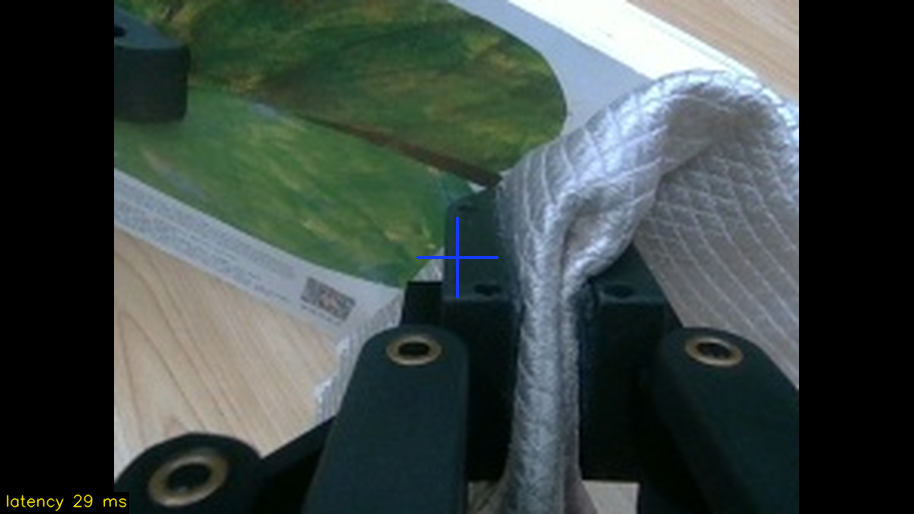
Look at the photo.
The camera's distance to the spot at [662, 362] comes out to 7.1 cm.
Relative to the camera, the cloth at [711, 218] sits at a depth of 9.7 cm.
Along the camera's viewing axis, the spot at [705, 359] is 7.1 cm out.
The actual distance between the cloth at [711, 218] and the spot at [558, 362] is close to 3.5 cm.
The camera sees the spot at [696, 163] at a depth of 9.4 cm.
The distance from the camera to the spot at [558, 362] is 8.1 cm.
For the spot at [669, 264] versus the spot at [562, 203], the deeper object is the spot at [669, 264].
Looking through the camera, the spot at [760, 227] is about 9.5 cm away.
